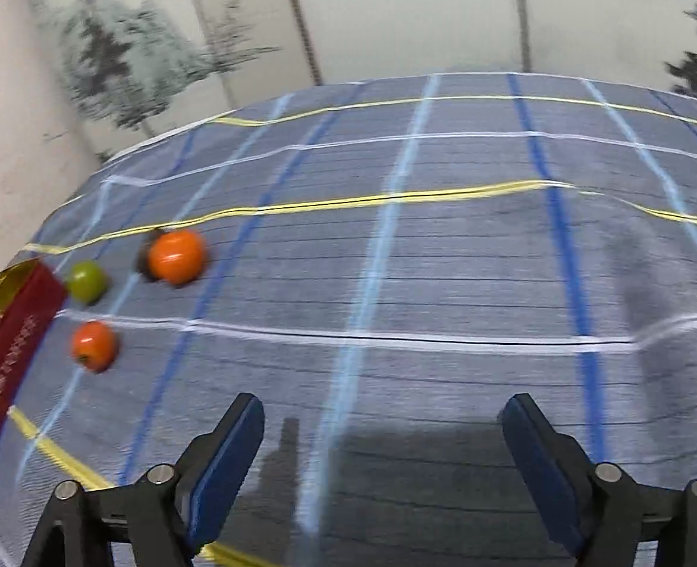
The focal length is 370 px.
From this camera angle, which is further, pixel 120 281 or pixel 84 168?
pixel 84 168

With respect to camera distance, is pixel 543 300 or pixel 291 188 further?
pixel 291 188

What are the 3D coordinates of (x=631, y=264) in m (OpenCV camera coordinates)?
(0.135, -0.011, 0.138)

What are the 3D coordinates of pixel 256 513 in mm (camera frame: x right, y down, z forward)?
(-38, 89, 120)

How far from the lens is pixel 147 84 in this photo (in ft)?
3.77

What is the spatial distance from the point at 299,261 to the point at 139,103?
4.986 ft

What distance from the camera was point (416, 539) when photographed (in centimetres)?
10.0

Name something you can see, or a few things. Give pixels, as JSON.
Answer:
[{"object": "tin", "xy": [5, 349]}]

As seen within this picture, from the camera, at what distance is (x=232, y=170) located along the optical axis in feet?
1.17

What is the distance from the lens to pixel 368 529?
0.11 metres

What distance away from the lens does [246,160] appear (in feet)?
1.20

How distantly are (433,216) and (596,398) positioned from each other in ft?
0.46

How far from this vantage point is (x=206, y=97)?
1151 mm

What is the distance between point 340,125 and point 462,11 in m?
0.52

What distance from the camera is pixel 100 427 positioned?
0.17m

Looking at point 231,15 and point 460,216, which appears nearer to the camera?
point 460,216

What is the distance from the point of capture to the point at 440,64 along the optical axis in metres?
0.69

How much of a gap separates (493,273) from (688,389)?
0.359 ft
